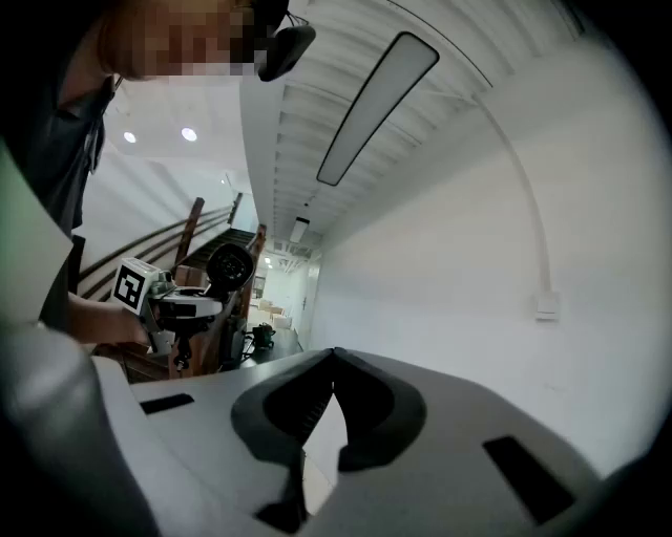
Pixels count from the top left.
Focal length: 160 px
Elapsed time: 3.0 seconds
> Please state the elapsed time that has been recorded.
The recorded elapsed time is 3.0 seconds.
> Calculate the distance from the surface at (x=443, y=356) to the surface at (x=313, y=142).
186.8 cm
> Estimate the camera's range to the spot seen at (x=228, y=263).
22.9 cm
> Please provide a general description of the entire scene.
The wide-angle view shows a white-walled interior with a ribbed ceiling, a long light fixture and a staircase with wooden railings. A person in dark clothing, whose face is pixelated, stands on the left near a handheld device bearing a white cube. Black gripper jaws are visible in the foreground above a grey surface.
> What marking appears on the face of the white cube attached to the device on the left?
A black-and-white square fiducial-style pattern
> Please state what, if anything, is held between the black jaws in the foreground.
The black jaws do not appear to be holding any object.
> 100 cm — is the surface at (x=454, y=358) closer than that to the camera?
yes
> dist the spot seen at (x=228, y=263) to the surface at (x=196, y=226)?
375.4 cm
